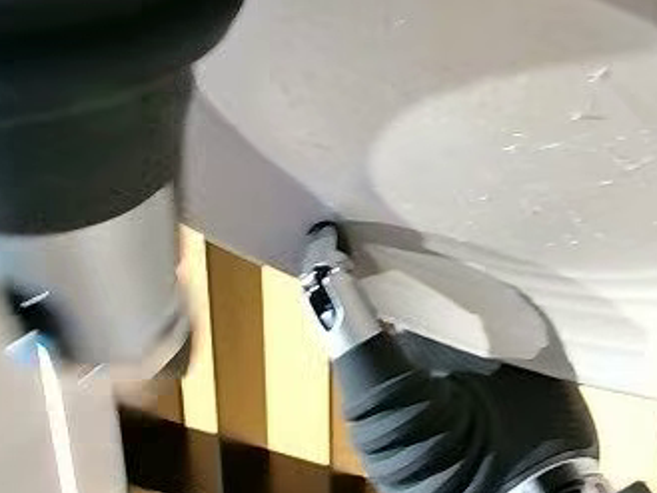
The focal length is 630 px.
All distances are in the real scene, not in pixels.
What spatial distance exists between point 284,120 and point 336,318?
0.213ft

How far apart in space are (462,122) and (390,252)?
0.080 m

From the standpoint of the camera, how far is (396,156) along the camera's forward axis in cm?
16.8

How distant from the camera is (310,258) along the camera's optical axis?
21.2 centimetres

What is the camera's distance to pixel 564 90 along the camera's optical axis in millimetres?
115

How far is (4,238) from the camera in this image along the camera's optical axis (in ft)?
0.242

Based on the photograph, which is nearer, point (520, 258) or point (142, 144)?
point (142, 144)

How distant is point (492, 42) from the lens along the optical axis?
4.38 inches

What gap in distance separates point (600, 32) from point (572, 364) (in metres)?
0.133

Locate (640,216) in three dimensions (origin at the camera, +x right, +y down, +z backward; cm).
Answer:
(7.2, -0.7, -14.2)

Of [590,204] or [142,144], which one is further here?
[590,204]

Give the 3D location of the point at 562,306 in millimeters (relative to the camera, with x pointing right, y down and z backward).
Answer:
(73, 18, -195)

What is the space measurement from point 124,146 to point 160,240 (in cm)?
2.3

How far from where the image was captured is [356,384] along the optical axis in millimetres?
198

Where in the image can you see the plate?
(618, 178)

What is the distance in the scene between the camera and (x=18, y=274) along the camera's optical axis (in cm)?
8.2

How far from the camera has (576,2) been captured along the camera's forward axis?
91mm

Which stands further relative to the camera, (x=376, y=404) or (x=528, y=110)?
(x=376, y=404)
